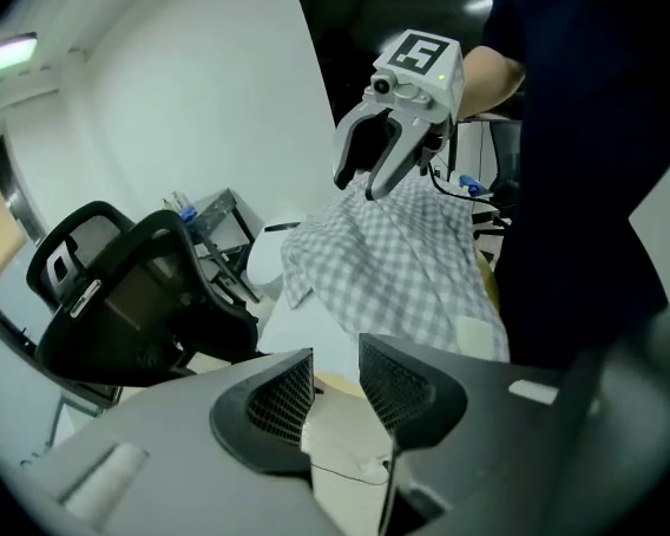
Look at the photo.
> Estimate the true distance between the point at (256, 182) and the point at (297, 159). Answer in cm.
36.2 centimetres
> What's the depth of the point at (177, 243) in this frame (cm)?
35.0 centimetres
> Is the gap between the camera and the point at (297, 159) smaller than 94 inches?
yes
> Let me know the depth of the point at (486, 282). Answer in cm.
37.6 centimetres
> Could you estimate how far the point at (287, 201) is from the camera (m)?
1.290 metres
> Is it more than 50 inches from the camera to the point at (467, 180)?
no
